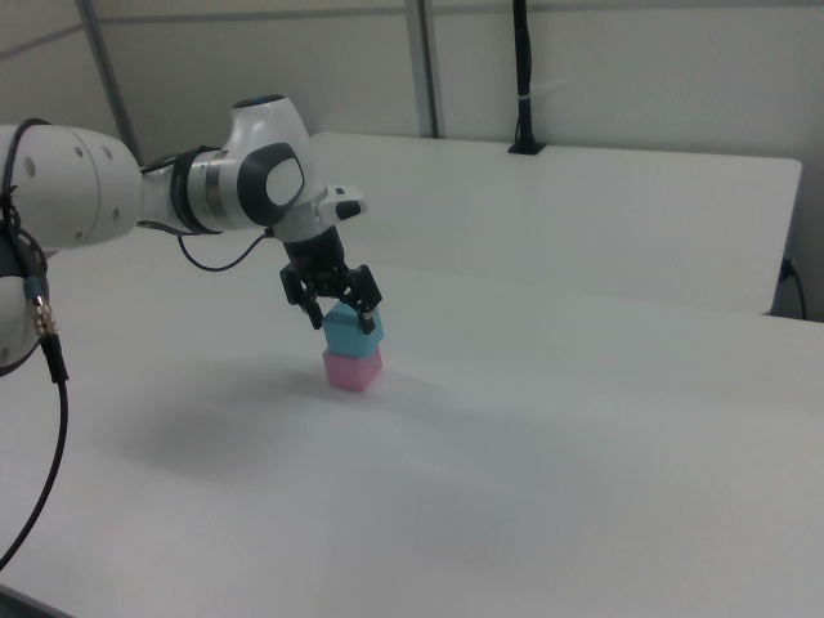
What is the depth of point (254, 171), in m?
0.884
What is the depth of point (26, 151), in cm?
62.9
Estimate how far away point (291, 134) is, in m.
0.953
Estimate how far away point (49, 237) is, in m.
0.659
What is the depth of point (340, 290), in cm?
107.3
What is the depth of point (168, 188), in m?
0.920
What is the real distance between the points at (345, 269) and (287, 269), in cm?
9.7
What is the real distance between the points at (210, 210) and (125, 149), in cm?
19.1
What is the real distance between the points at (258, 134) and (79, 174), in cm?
28.9
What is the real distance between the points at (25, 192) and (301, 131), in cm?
40.8
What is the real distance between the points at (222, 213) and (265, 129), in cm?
11.4
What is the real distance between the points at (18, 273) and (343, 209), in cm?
49.8
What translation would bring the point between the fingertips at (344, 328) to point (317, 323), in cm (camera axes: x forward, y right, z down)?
1.6, -4.1, -0.7
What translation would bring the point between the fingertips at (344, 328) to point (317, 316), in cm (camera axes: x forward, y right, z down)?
1.5, -4.1, -1.9
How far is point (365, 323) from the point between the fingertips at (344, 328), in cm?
5.3
